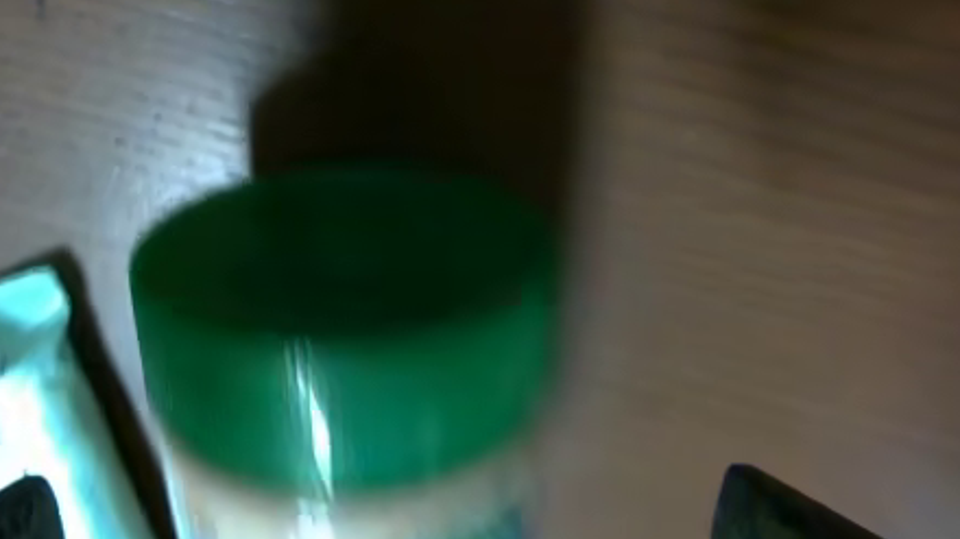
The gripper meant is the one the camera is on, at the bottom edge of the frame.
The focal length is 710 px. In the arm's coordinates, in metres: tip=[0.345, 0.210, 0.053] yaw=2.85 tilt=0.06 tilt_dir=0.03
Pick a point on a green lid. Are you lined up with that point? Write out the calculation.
Green lid: at (345, 289)
Spot straight below the gripper: (374, 526)
Gap right in the picture ~ -0.005 m
Gap up in the picture ~ 0.029 m
Picture right, in the arm's axes = (cos(yaw), sin(yaw)) = (cos(2.85), sin(2.85)) = (-0.958, 0.287)
Picture up, in the arm's axes = (-sin(yaw), cos(yaw)) = (-0.287, -0.958)
Move = gap right * picture right + gap up * picture up = -0.005 * (-0.958, 0.287) + 0.029 * (-0.287, -0.958) = (-0.004, -0.029) m
New position = tip + move = (0.345, 0.210) + (-0.004, -0.029) = (0.341, 0.181) m
Length of the move = sqrt((-0.004)**2 + (-0.029)**2) = 0.029 m
Lined up (within 0.02 m)? 0.029 >= 0.02, so no
